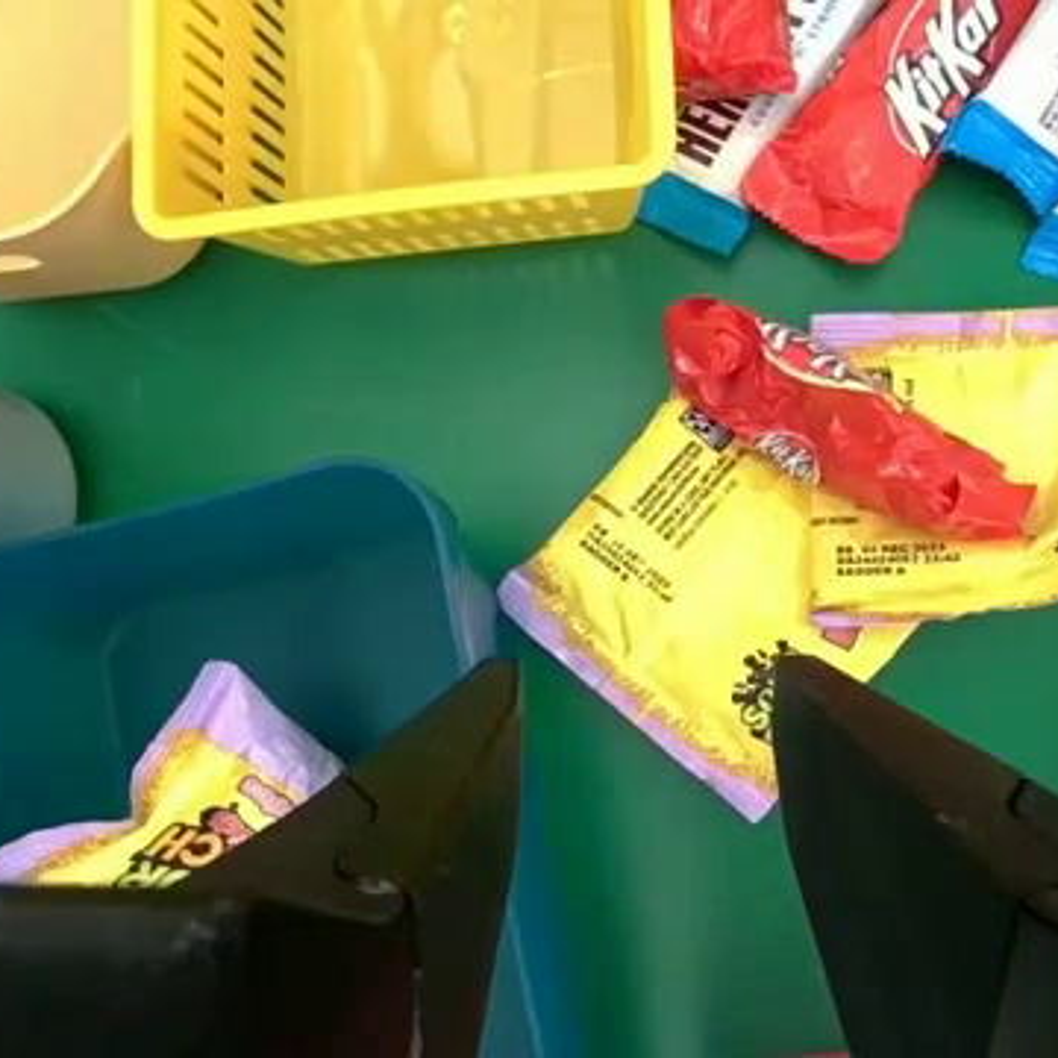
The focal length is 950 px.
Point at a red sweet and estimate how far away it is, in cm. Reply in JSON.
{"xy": [844, 442], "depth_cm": 20.0}
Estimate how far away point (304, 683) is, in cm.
24.1
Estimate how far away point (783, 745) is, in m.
0.10
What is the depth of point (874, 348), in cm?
22.0
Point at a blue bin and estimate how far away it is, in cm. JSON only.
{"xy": [171, 601], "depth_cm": 24.7}
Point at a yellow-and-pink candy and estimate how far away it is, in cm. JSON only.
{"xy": [183, 794], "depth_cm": 20.0}
